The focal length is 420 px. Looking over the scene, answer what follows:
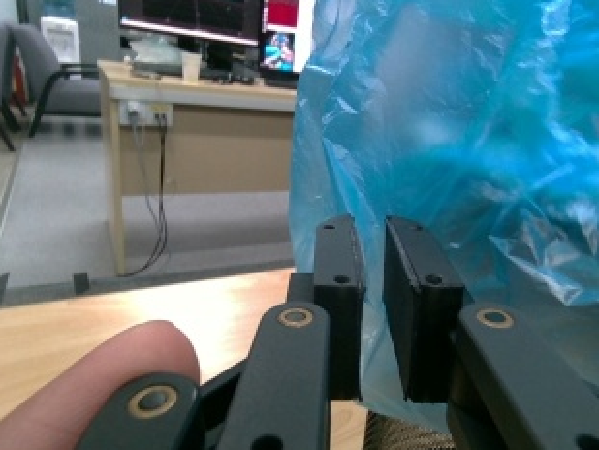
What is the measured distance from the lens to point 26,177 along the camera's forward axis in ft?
8.21

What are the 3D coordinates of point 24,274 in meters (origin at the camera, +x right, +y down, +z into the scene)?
(-1.018, 0.184, 1.634)

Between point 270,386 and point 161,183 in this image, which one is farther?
point 161,183

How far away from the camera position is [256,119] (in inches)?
64.42

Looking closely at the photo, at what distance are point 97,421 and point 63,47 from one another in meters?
4.61

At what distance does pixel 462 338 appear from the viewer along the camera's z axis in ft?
0.22

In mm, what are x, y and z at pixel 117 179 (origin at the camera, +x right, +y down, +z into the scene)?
(-638, -161, 1532)

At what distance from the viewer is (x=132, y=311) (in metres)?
0.47

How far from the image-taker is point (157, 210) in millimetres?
1635

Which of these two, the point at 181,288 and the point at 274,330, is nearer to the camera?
the point at 274,330

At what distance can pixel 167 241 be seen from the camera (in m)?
1.98

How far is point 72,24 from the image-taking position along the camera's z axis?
3876mm

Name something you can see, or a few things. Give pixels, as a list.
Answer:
- blue film (549, 140)

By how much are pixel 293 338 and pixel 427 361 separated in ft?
0.10

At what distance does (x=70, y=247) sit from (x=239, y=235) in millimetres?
726

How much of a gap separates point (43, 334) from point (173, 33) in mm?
1679

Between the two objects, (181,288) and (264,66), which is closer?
(181,288)

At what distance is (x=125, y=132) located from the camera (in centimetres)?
147.3
